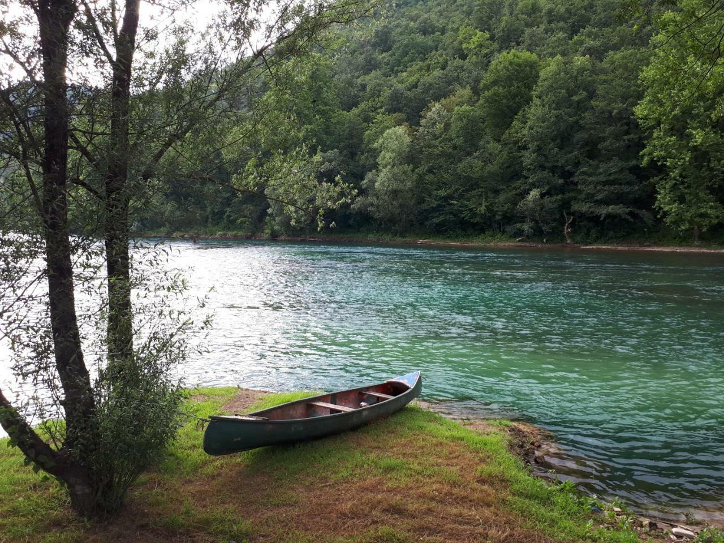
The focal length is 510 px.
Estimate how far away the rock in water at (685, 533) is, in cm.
576.6
